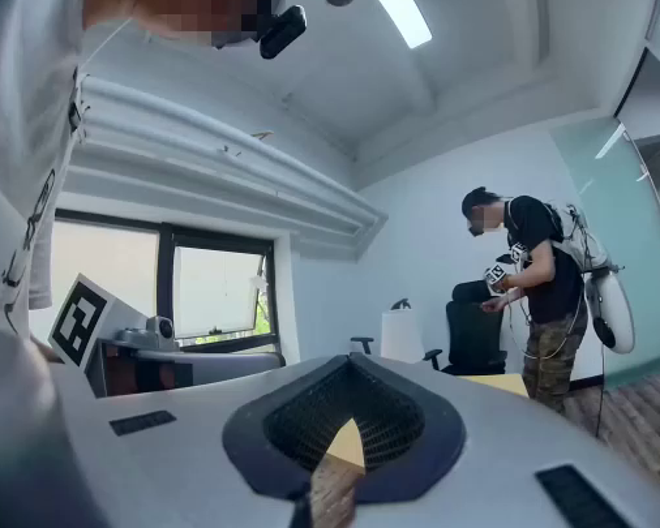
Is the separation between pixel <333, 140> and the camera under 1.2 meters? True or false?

false

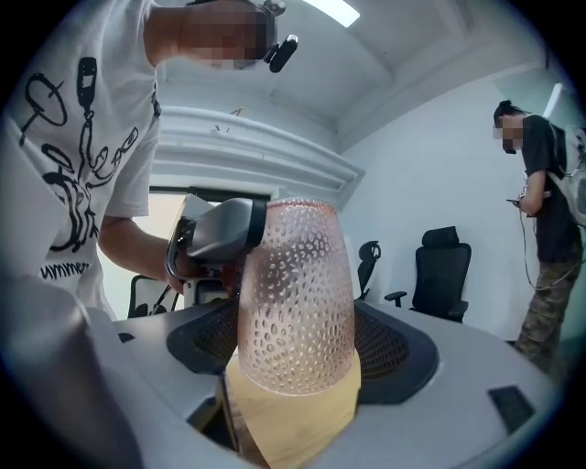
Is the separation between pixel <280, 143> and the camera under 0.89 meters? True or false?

false

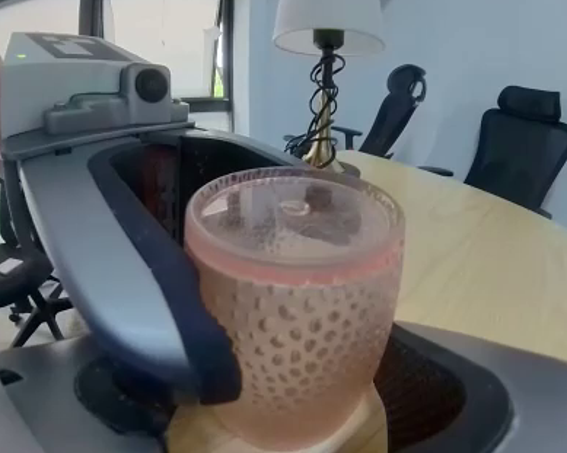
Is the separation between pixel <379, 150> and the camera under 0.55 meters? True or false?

false

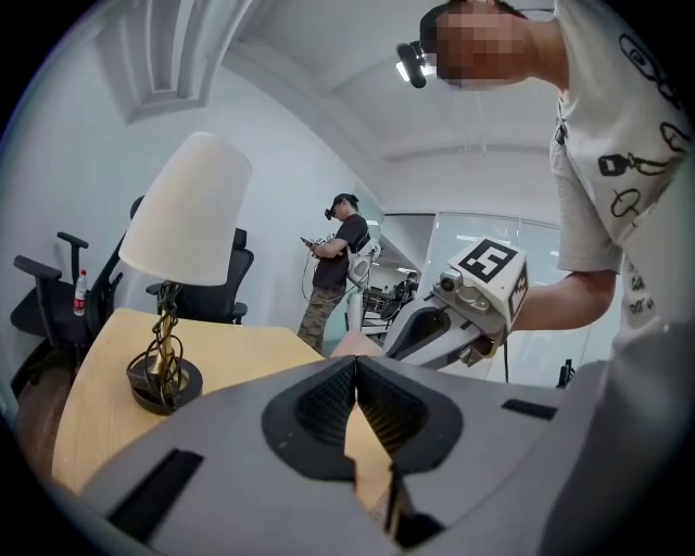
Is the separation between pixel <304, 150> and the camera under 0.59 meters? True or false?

false

